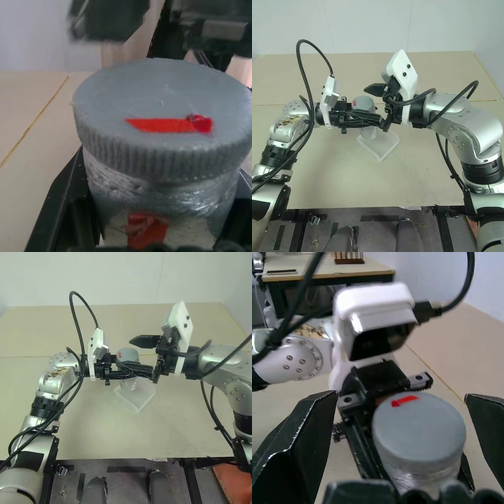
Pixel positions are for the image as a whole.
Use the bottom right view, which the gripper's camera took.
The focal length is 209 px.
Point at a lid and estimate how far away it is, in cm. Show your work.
Location: (418, 425)
Edges: (372, 428), (465, 429)
Span in pixels = √((465 − 372)² + (429 − 428)²) = 93 px
Real span ≈ 4.4 cm
Distance from the camera = focal length × real span / span in pixels = 209 × 4.4 / 93 = 9.9 cm
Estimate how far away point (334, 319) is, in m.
0.125
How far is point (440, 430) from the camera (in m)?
0.098
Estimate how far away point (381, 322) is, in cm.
10.9
